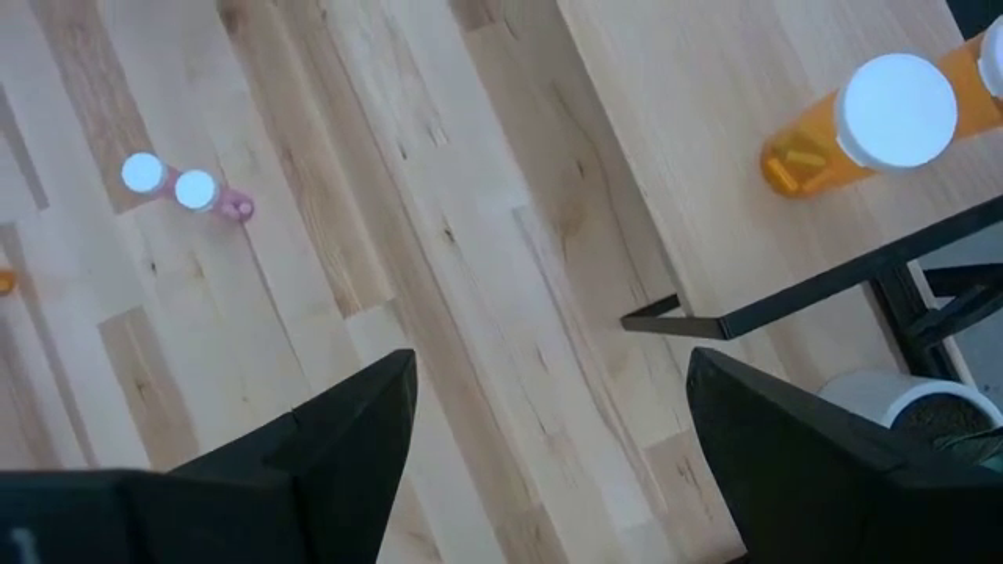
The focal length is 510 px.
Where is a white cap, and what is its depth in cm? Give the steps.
Pixel: (897, 102)
Edge pixels: (837, 115), (956, 109)
Span in pixels = √((956 - 837)² + (115 - 109)²) = 119 px
Actual span ≈ 4.6 cm
Depth = focal length · actual span / span in pixels = 510 · 4.6 / 119 = 19.7 cm
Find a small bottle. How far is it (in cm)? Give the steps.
Pixel: (875, 127)
Edge pixels: (830, 94), (888, 171)
Span in pixels = √((888 - 830)² + (171 - 94)²) = 96 px
Actual span ≈ 3.9 cm
Depth = focal length · actual span / span in pixels = 510 · 3.9 / 96 = 20.7 cm
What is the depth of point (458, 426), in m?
0.394
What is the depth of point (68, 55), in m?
0.404
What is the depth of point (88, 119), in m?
0.402
